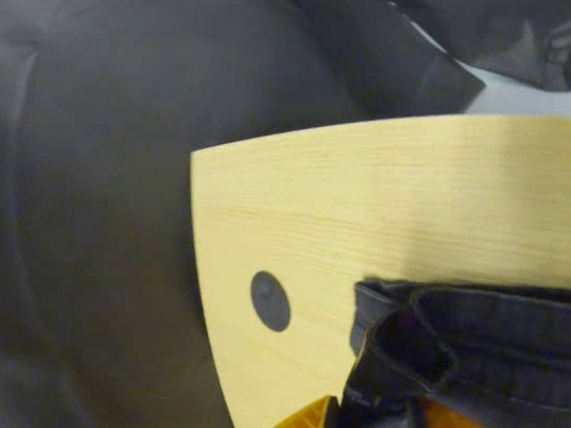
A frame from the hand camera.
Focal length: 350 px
[request] camera to the spot at pixel (199, 297) distance pls
A) 90.5 cm B) 395.3 cm C) 189.1 cm D) 43.3 cm
[reply] D)
[request] What depth would a depth sensor at the camera report for the table at (536, 188)?
A) 8.7 cm B) 17.8 cm C) 12.4 cm
[reply] C)
[request] When you look at this photo, can you tell me which of the two, the spot at pixel (524, 395) or the spot at pixel (192, 414), is positioned farther away from the camera that took it?
A) the spot at pixel (524, 395) B) the spot at pixel (192, 414)
[reply] B)
[request] closer to camera: the spot at pixel (423, 99) or the spot at pixel (287, 258)?
A) the spot at pixel (287, 258) B) the spot at pixel (423, 99)
[reply] A)
[request] What's the camera's distance to the spot at pixel (552, 94)?
A) 58.0 cm B) 33.7 cm
[reply] A)
[request] Find the distance between the spot at pixel (524, 338) and the camera.
A) 11.4 cm B) 23.2 cm C) 96.4 cm D) 47.3 cm
[reply] A)
